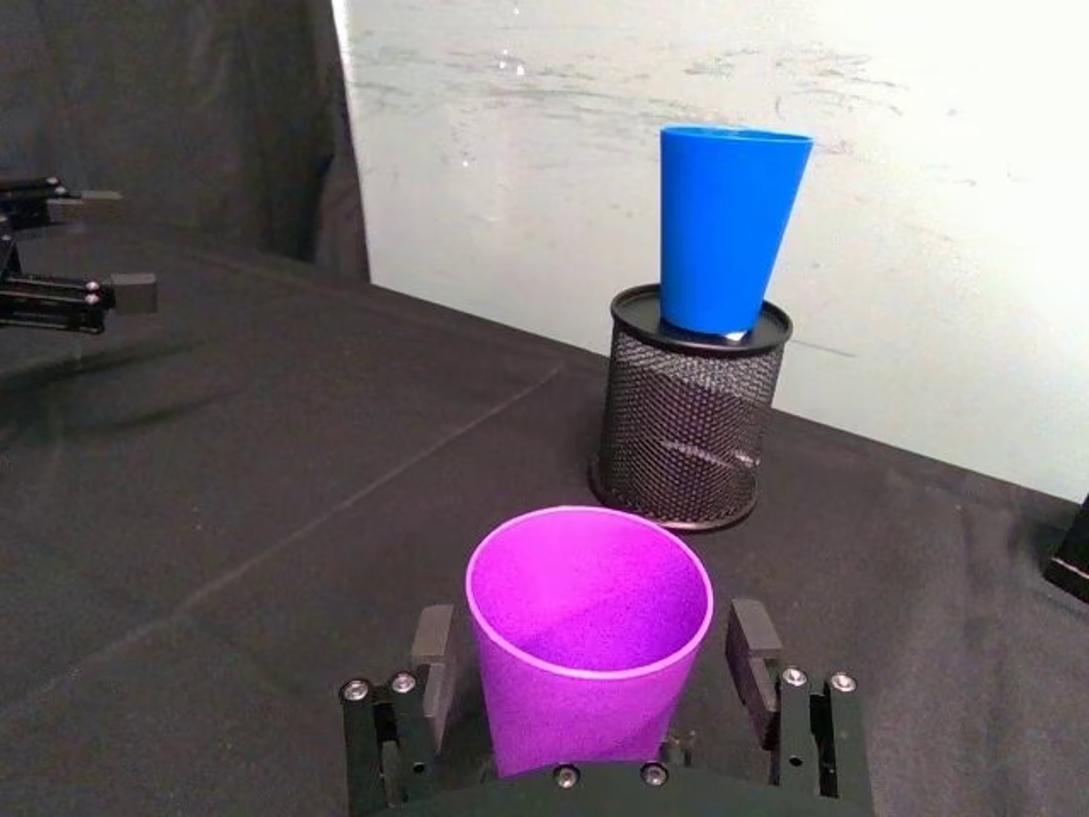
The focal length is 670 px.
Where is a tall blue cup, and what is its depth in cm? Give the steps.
Pixel: (732, 179)
Endpoints: (662, 229), (785, 229)
Size in the image = 785 - 662 = 123 px
True size ~ 5.0 cm
Distance = focal length * true size / size in the image = 670 * 5.0 / 123 = 27.2 cm
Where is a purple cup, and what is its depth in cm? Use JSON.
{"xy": [591, 603], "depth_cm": 21.1}
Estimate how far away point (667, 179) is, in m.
0.28
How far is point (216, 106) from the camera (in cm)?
80.7
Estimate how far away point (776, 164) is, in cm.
25.8
